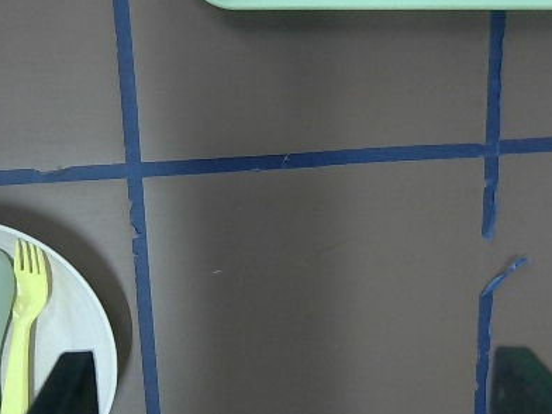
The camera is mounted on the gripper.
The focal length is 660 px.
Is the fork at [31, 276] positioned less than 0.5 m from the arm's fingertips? Yes
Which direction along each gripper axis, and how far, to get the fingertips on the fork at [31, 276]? 0.156 m left, 0.061 m down, 0.259 m forward
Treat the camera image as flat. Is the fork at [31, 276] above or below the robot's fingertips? Above
